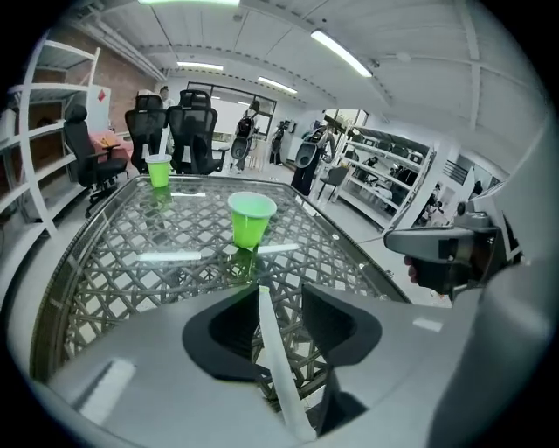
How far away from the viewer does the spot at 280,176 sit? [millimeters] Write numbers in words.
three thousand four hundred eighty-four millimetres

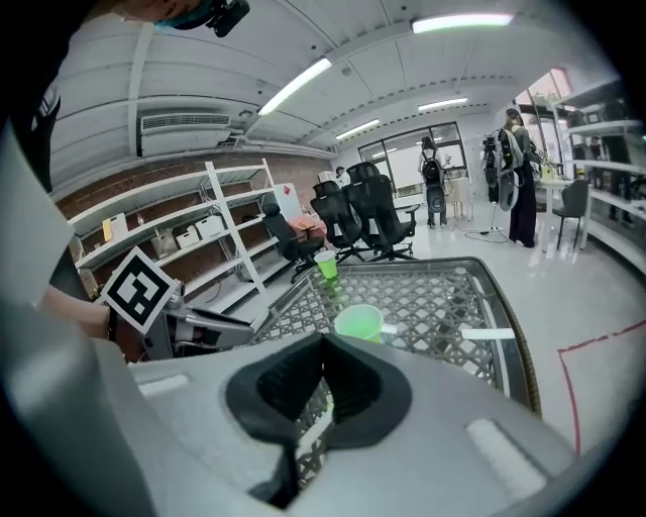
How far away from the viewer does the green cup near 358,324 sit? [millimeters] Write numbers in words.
two hundred forty-two millimetres

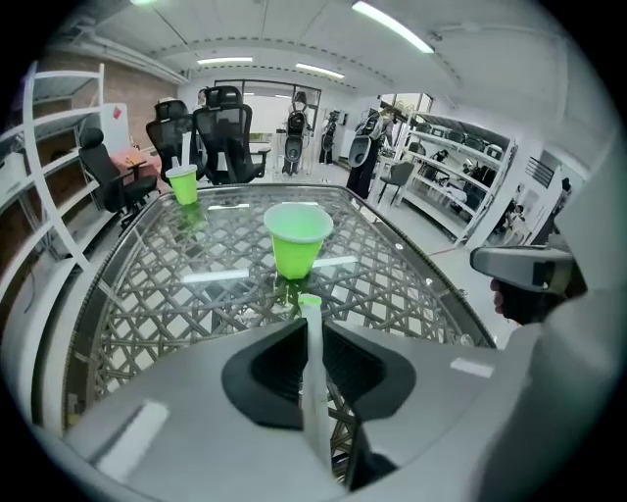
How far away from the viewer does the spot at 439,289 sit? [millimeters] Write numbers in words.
two hundred twenty-one millimetres

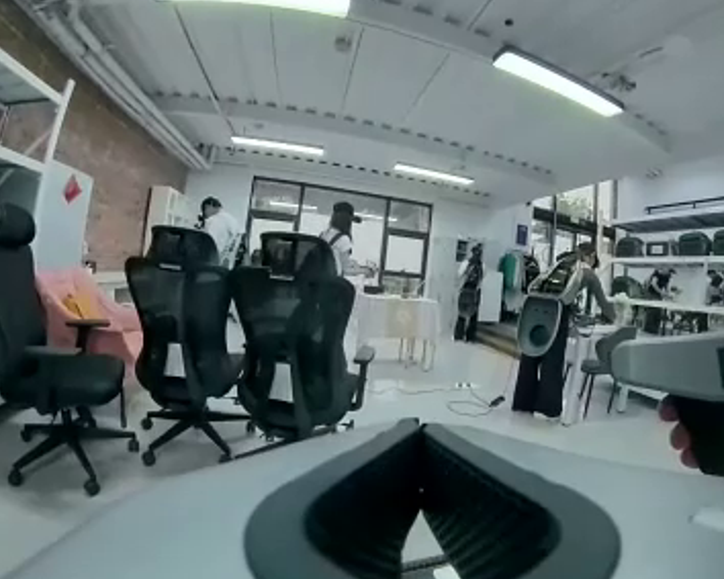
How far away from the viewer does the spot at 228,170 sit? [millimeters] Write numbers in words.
four thousand six hundred seventy-nine millimetres

